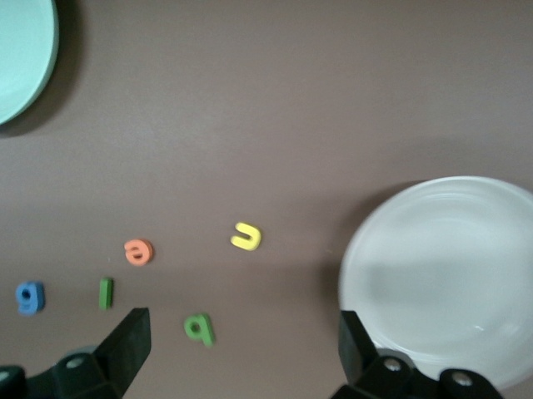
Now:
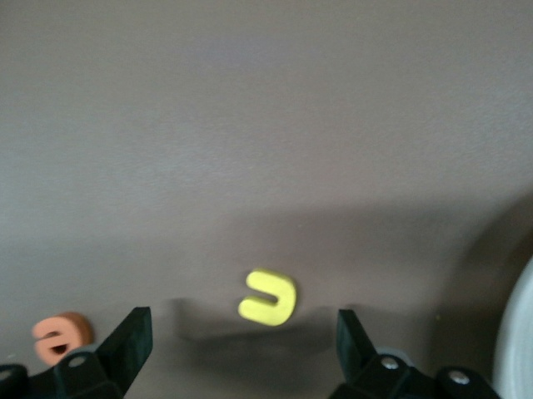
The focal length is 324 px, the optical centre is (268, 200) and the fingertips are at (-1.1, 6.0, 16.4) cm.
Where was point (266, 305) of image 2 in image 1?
[245, 240]
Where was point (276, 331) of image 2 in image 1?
[250, 253]
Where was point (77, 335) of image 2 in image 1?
[146, 250]
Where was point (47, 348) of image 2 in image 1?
[132, 255]
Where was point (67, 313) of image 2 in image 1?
[141, 238]
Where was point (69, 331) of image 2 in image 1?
[142, 247]
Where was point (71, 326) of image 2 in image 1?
[143, 245]
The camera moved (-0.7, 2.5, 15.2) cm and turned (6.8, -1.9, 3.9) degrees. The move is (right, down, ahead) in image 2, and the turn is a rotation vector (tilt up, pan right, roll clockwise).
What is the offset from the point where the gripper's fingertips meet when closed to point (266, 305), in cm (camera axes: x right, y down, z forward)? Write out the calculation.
Same point in image 1: (245, 240)
Lens distortion: small, but there's too little parallax to triangulate reliably
Estimated depth ≈ 15.5 cm
Right of the camera = (x - centre x) * depth / focal length = (266 - 268) * 15.5 / 324 = -0.1 cm
Down from the camera = (y - centre y) * depth / focal length = (305 - 200) * 15.5 / 324 = 5.0 cm
Offset = (right, down, depth) - fingertips = (-0.1, 5.0, 15.5) - (-1.1, 6.0, 16.4) = (1.0, -1.0, -0.9) cm
Would closing now pinch that exact spot? maybe
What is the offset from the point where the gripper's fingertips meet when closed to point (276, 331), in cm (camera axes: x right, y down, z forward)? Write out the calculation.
Same point in image 1: (250, 253)
Lens distortion: small
Without the rotation = (250, 253) rotated by (-6.8, 1.9, -3.9) degrees = (265, 294)
Parallax in y = 294 - 331 = -37 px
Pixels from centre = 294 - 200 = 94 px
Depth = (focal length * move down - pixels from centre * move ahead) / parallax = (324 * 2.5 - 94 * 15.2) / (-37) = (810 - 1428.8) / (-37) = -618.8 / (-37) = 16.7 cm
Right of the camera = (x - centre x) * depth / focal length = (276 - 268) * 16.7 / 324 = 0.4 cm
Down from the camera = (y - centre y) * depth / focal length = (331 - 200) * 16.7 / 324 = 6.8 cm
Offset = (right, down, depth) - fingertips = (0.4, 6.8, 16.7) - (-1.1, 6.0, 16.4) = (1.5, 0.8, 0.3) cm
Would closing now pinch that exact spot? yes
